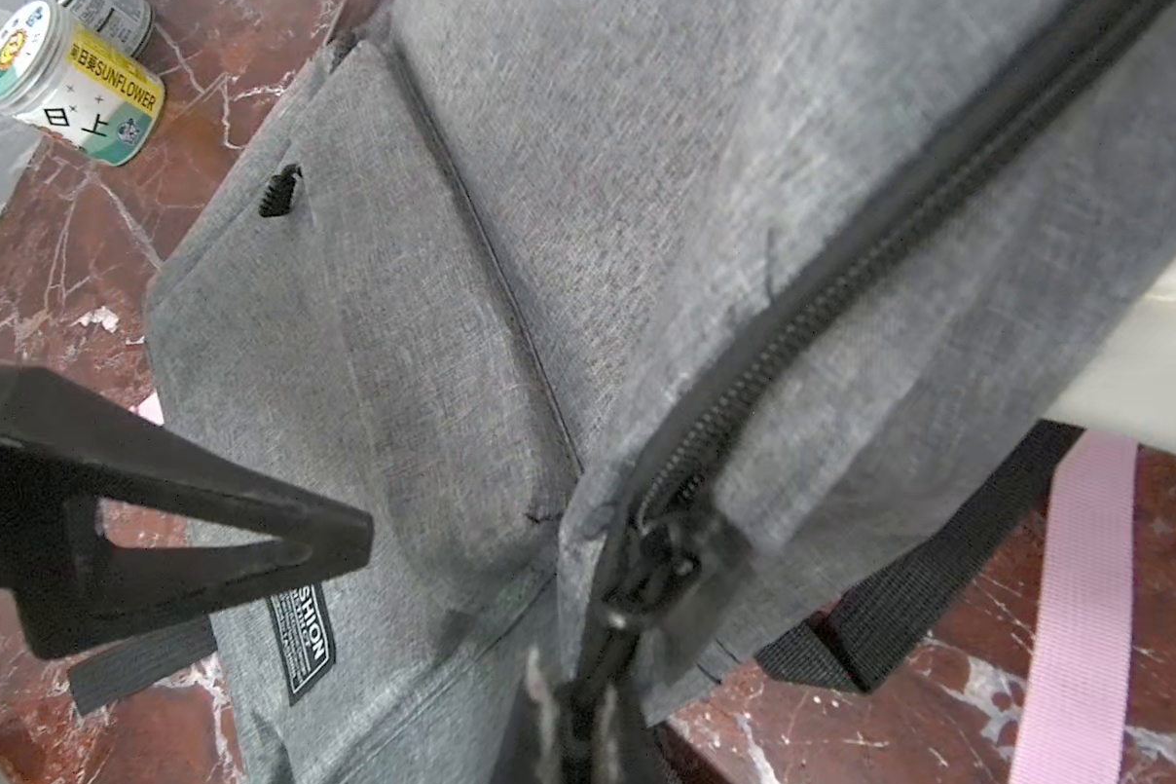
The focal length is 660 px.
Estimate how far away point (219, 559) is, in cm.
16.0
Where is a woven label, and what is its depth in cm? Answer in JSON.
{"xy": [303, 624], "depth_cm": 21.6}
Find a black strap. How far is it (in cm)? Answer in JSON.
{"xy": [841, 657], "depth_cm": 22.4}
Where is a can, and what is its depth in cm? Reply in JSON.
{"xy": [56, 77], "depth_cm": 46.0}
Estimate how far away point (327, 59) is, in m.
0.293
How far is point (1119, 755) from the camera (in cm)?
19.2
